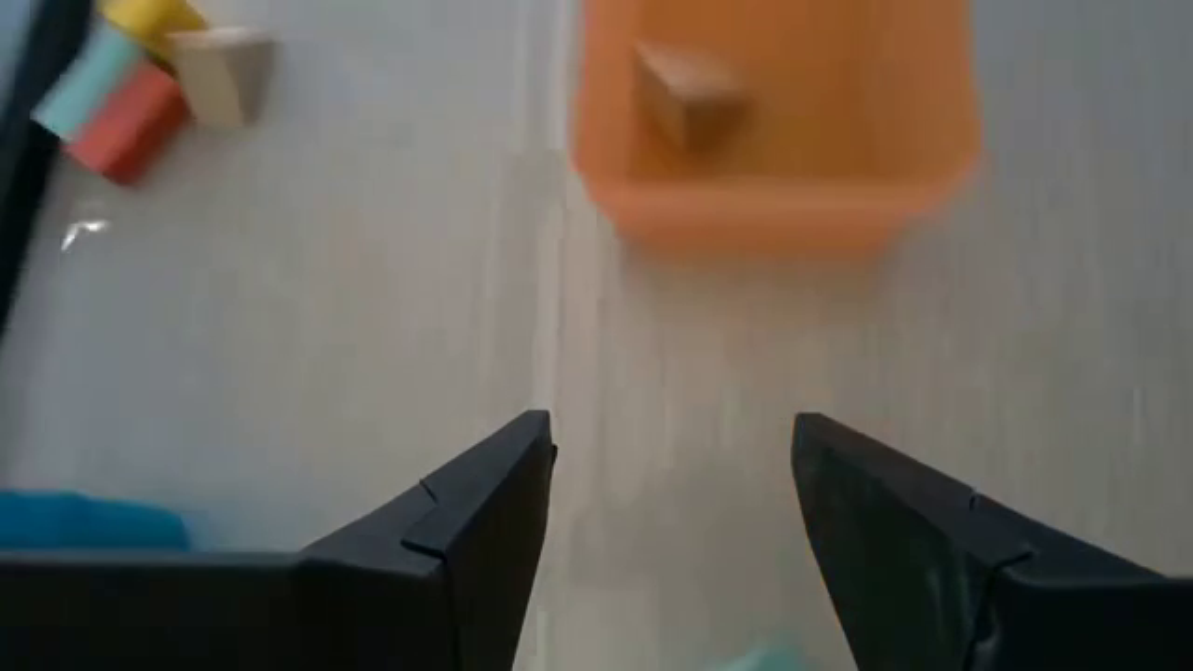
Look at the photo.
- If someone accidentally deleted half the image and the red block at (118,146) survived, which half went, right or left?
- Right
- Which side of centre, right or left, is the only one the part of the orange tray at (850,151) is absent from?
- Left
